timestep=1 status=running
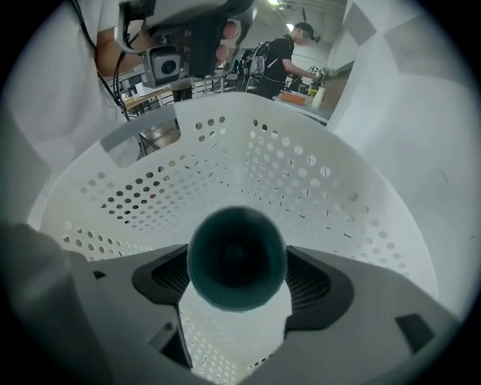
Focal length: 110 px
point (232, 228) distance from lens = 104 mm
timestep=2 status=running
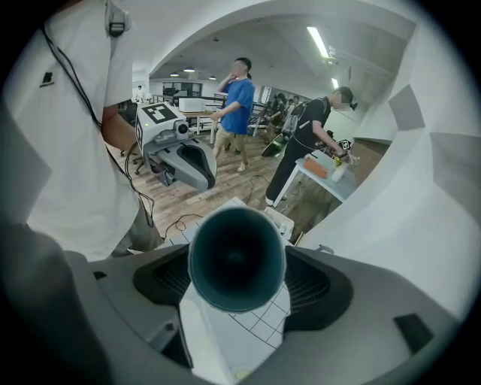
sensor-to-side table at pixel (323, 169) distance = 967 mm
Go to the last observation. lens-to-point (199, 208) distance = 1349 mm
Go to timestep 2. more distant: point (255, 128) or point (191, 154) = point (255, 128)
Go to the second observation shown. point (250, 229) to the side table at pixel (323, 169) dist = 1220 mm
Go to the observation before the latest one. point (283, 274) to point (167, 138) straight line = 2299 mm
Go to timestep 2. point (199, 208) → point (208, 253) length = 1347 mm
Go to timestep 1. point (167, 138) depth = 1703 mm
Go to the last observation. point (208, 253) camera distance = 96 mm
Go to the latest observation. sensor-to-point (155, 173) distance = 186 mm
